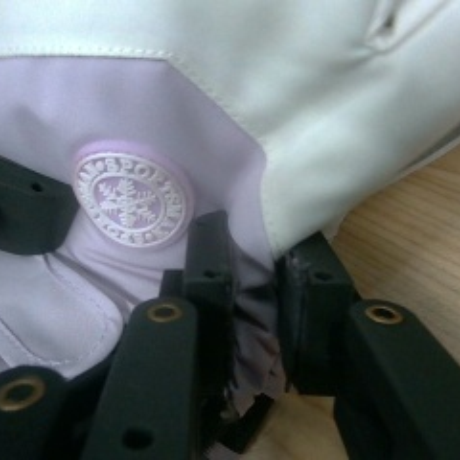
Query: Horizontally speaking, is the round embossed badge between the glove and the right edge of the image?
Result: no
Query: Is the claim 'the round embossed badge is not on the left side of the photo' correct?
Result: no
